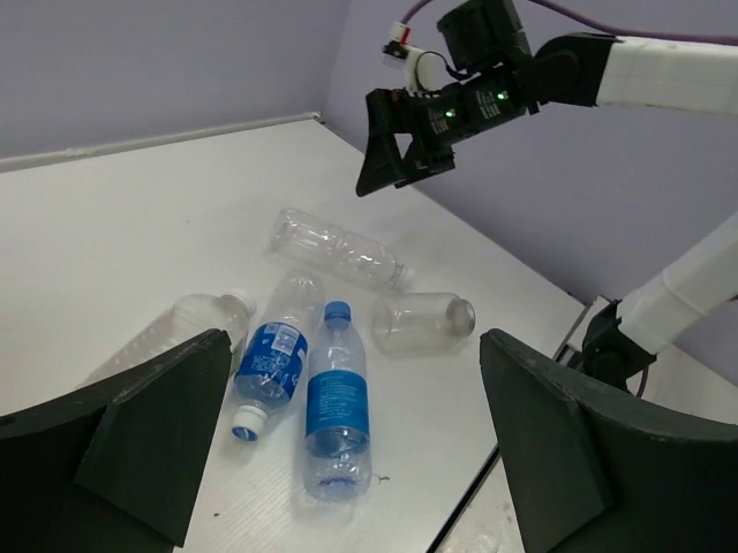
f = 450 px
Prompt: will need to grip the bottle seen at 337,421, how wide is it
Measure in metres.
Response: 0.059m

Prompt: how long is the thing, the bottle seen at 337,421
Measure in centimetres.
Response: 22.2cm

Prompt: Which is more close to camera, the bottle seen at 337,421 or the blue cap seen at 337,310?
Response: the bottle

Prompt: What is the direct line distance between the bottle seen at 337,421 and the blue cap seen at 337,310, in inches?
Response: 6.3in

